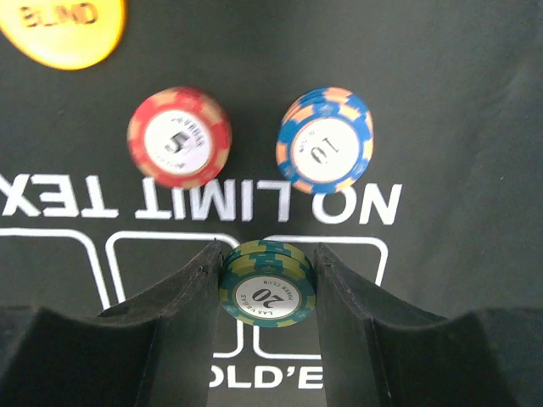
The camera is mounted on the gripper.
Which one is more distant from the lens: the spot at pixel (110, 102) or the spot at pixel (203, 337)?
The spot at pixel (110, 102).
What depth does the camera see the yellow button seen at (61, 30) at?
125mm.
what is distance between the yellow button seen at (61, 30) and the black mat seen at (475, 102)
171mm.
